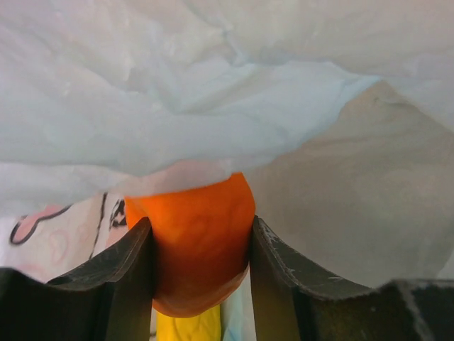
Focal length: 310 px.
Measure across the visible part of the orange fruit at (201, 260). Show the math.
True span ≈ 5.0 cm
Edge pixels: (186, 190), (212, 306)
Apparent span = √((212 - 186)² + (306 - 190)²) = 119 px
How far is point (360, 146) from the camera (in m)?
0.158
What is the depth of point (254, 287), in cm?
12.3
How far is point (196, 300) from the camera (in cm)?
12.1
